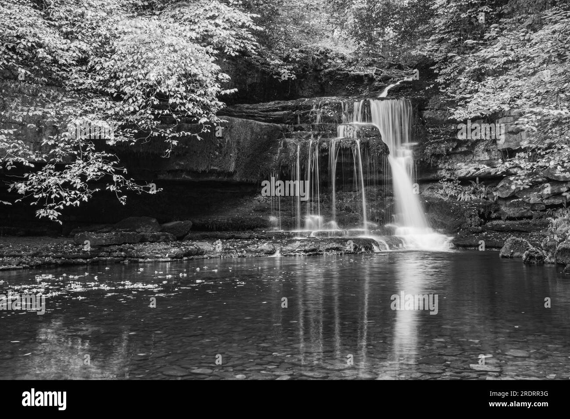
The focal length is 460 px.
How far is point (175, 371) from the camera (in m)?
4.148
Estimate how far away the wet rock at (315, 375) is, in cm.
407.4
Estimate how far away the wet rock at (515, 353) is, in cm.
463.1
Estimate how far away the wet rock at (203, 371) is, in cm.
416.4
